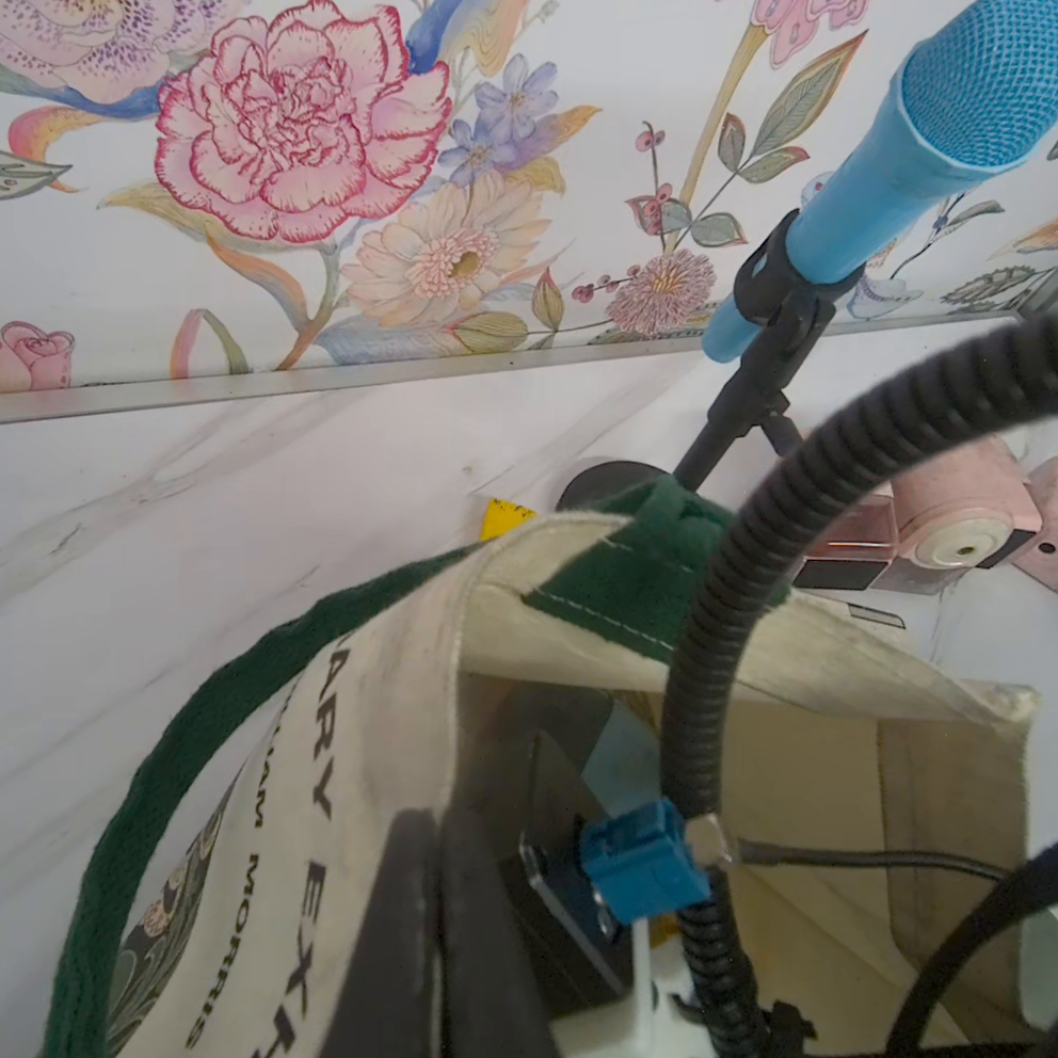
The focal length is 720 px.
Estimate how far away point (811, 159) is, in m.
0.500
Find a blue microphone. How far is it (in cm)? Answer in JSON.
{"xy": [988, 84], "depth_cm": 21.1}
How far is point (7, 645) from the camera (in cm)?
34.8
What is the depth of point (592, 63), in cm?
39.9
